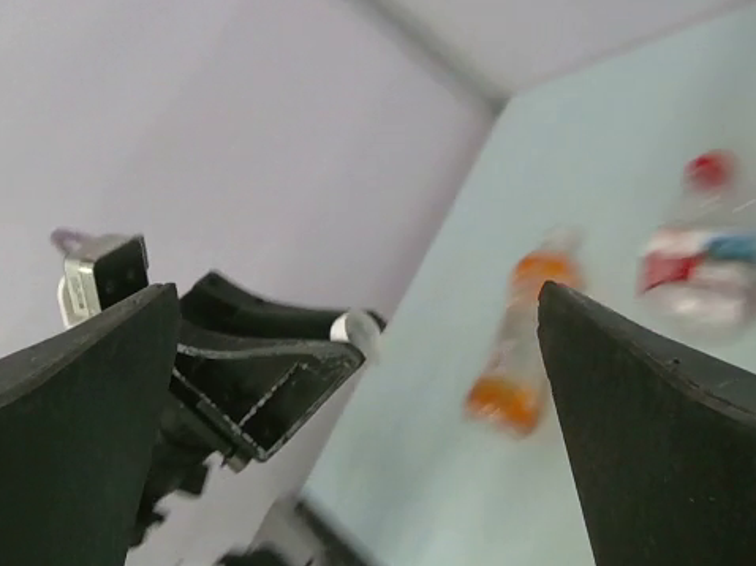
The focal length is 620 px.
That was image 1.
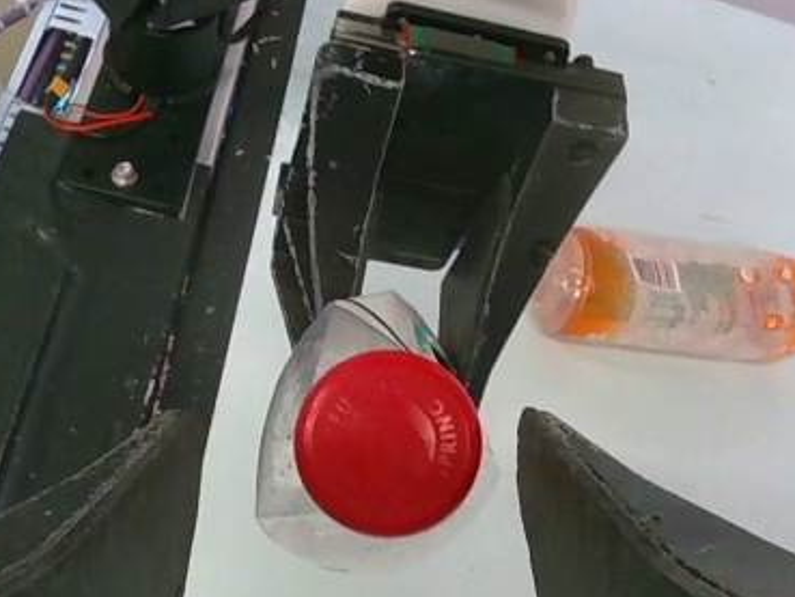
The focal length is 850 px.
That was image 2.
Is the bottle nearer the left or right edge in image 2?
Right

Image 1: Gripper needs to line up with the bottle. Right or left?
Right

